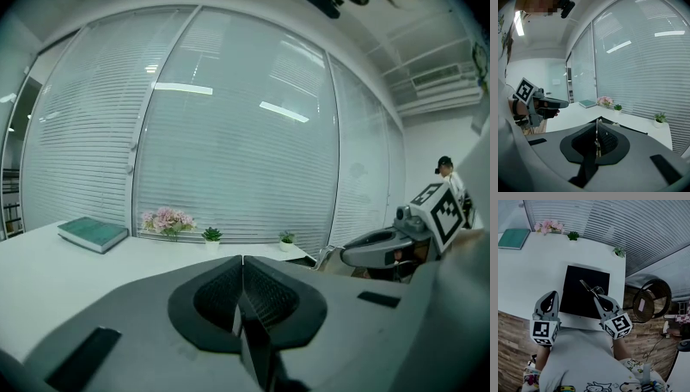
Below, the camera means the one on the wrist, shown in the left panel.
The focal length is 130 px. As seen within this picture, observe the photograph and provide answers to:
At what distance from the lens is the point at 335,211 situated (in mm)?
750

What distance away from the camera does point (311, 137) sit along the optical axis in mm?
647

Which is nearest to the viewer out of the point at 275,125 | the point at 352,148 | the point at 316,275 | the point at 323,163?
the point at 316,275

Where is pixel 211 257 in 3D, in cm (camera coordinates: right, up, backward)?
(-11.8, -21.8, -42.3)

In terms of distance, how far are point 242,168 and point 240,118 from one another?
233mm

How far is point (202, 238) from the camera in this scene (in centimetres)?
51.7

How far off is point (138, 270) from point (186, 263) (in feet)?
0.485

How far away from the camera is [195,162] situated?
1.603 ft

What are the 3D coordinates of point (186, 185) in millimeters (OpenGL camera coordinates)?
(-232, 40, -489)

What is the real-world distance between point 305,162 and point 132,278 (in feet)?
2.732

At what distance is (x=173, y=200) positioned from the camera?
478 millimetres

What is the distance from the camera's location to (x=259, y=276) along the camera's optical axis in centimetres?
8.3

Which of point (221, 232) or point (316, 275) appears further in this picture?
point (221, 232)

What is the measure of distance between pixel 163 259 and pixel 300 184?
0.673m

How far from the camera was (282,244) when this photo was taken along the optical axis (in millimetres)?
547

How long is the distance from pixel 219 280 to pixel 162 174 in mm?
514

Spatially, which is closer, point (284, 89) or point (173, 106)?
point (173, 106)

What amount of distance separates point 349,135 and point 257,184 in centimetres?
84.9

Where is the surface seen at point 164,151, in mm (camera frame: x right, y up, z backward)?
(-320, 178, -449)

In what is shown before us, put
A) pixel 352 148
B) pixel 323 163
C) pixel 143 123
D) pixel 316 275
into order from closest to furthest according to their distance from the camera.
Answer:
pixel 316 275, pixel 143 123, pixel 323 163, pixel 352 148

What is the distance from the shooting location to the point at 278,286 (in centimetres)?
6.6

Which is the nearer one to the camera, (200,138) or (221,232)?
(200,138)

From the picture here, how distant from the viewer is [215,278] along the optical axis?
0.069 meters
